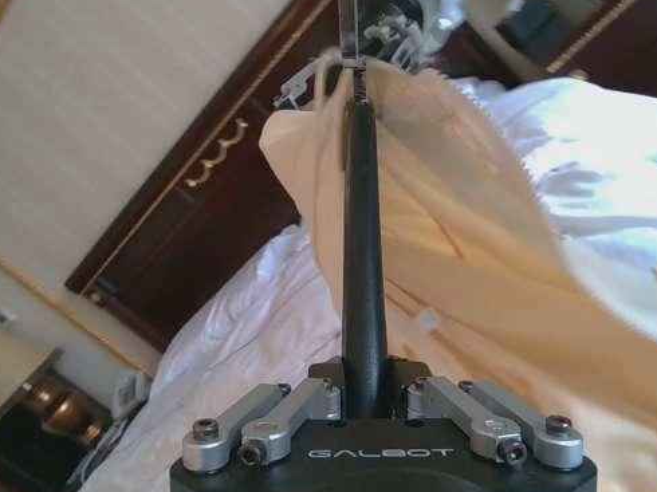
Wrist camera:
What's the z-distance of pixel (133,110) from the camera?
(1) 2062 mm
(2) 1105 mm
1
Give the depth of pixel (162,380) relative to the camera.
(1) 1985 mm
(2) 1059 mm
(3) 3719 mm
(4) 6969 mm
1
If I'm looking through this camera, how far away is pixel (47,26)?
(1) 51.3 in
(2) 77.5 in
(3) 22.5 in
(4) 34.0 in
2
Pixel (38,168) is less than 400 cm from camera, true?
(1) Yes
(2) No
1
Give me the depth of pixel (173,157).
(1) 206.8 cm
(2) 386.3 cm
1
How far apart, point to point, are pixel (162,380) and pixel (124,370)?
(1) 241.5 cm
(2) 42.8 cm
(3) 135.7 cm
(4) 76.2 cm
4
